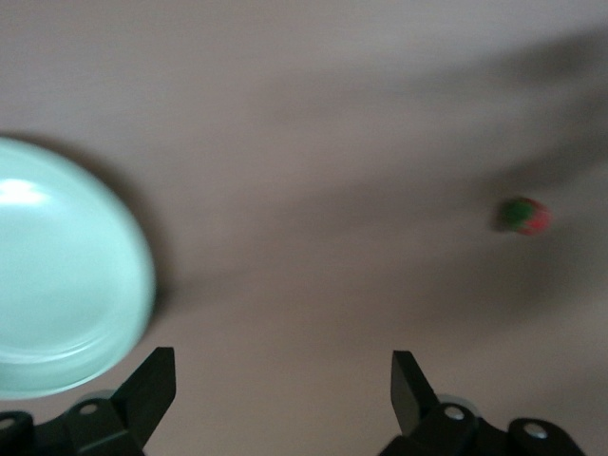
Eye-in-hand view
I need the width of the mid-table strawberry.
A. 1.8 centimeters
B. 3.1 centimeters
B.
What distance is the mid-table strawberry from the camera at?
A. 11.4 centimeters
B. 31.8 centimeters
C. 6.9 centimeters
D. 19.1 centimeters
B.
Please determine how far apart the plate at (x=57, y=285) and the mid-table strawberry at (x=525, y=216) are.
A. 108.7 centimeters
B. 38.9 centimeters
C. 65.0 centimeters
B.
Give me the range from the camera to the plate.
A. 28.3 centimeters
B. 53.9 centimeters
A.
